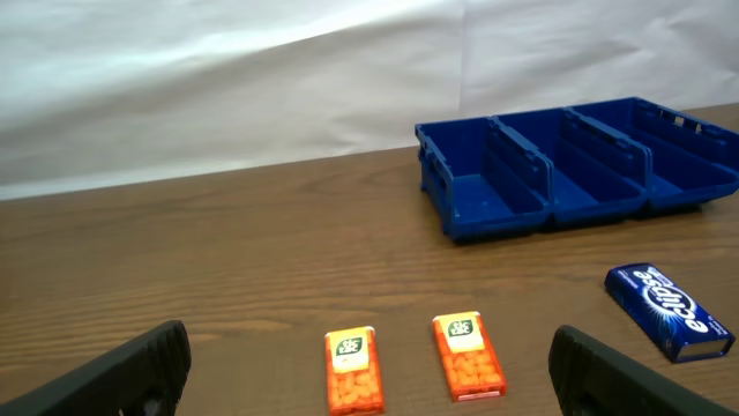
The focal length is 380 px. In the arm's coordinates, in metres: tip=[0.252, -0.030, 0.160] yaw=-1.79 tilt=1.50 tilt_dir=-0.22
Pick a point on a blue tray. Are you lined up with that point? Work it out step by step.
Blue tray: at (589, 163)
Where the gripper would land if lowered straight down: below the image
Error right in the image ≈ 0.237 m
Error up in the image ≈ 0.350 m
Image right, in the arm's axes = (cos(yaw), sin(yaw)) = (cos(-1.79), sin(-1.79)) = (-0.217, -0.976)
Image up, in the arm's axes = (-sin(yaw), cos(yaw)) = (0.976, -0.217)
Move = error right × image right + error up × image up = 0.237 × (-0.217, -0.976) + 0.350 × (0.976, -0.217) = (0.290, -0.307) m
New position = tip + move = (0.252, -0.030) + (0.290, -0.307) = (0.542, -0.337) m
Length of the move = √(0.290² + (-0.307)²) = 0.422 m
Lined up (within 0.02 m)? 0.422 ≥ 0.02, so no
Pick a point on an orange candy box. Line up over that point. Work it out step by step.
Orange candy box: at (476, 379)
Where the gripper would land if lowered straight down: below the image
Error right in the image ≈ 0.059 m
Error up in the image ≈ 0.096 m
Image right, in the arm's axes = (cos(yaw), sin(yaw)) = (cos(-1.79), sin(-1.79)) = (-0.217, -0.976)
Image up, in the arm's axes = (-sin(yaw), cos(yaw)) = (0.976, -0.217)
Move = error right × image right + error up × image up = 0.059 × (-0.217, -0.976) + 0.096 × (0.976, -0.217) = (0.081, -0.078) m
New position = tip + move = (0.252, -0.030) + (0.081, -0.078) = (0.333, -0.108) m
Length of the move = √(0.081² + (-0.078)²) = 0.112 m
Lined up to begin with (within 0.02 m)? 0.112 ≥ 0.02, so no
